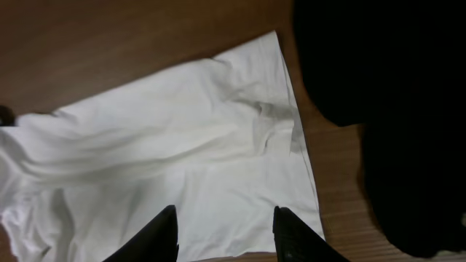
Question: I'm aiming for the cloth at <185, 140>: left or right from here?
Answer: Left, as far as I can tell.

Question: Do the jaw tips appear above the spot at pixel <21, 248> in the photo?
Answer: Yes.

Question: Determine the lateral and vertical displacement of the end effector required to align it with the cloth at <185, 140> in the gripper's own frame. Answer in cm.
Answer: Move the gripper 7.3 centimetres left and 9.8 centimetres down.

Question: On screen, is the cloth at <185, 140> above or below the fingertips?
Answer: The cloth at <185, 140> appears above the fingertips in the camera image.

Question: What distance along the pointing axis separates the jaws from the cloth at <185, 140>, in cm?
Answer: About 26.0 centimetres, forward only.

